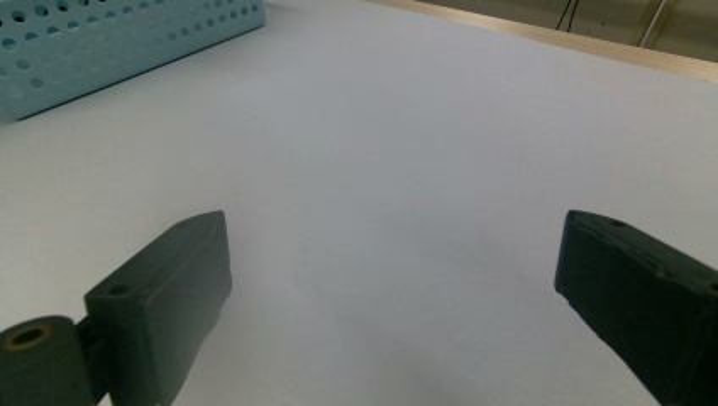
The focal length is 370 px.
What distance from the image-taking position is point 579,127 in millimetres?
267

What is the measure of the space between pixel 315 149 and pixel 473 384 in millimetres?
173

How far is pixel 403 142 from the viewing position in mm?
260

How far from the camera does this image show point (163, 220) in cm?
21.3

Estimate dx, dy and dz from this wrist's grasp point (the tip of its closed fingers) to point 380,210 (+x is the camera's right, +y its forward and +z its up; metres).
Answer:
(0.004, 0.101, 0.002)

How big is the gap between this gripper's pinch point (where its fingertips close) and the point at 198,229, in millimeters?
54

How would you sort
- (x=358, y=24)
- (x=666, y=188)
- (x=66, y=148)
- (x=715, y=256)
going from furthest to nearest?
(x=358, y=24), (x=66, y=148), (x=666, y=188), (x=715, y=256)

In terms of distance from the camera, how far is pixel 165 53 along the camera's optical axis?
0.357 m

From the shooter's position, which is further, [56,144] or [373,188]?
[56,144]

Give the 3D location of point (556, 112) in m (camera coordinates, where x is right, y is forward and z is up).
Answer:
(0.153, 0.283, 0.069)

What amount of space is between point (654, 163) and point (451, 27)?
25.8 centimetres

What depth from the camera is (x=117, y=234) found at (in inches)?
8.15

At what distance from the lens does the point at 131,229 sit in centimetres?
21.0

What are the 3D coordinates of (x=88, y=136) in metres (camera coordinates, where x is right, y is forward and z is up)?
(-0.205, 0.277, 0.050)

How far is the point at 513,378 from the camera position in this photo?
0.146 m

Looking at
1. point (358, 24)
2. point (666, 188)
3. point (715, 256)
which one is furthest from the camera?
point (358, 24)

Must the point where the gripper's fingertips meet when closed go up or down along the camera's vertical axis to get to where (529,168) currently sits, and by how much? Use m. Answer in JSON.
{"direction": "up", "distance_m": 0.029}

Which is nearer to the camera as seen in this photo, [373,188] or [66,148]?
[373,188]

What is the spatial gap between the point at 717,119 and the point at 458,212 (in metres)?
0.225

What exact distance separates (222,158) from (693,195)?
295 mm

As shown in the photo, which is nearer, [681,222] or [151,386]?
[151,386]

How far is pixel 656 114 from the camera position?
27.8cm

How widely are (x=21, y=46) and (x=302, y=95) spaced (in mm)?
211

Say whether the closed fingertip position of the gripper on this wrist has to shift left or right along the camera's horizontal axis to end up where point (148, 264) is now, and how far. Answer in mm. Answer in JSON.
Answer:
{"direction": "left", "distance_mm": 48}

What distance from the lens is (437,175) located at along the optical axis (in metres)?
0.235

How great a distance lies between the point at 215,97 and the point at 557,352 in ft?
0.989

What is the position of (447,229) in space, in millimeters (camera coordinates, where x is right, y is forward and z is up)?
(49, 203, -15)
